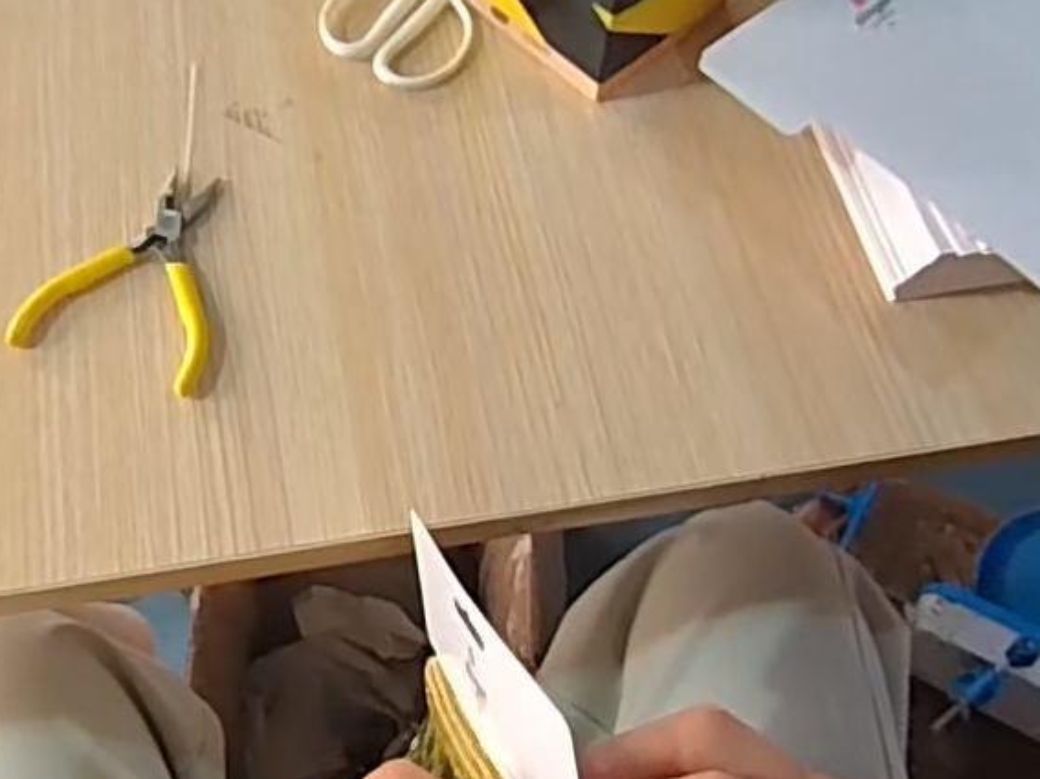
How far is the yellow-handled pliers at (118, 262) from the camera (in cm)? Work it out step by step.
Opposite edges: (179, 177), (179, 397)
Physical size across the line of sight ≈ 10.0 cm
Size in the image = 397 − 177 = 220 px
Focal length ≈ 1100 px
Distance = focal length × physical size ÷ size in the image = 1100 × 10.0 ÷ 220 = 50.0 cm
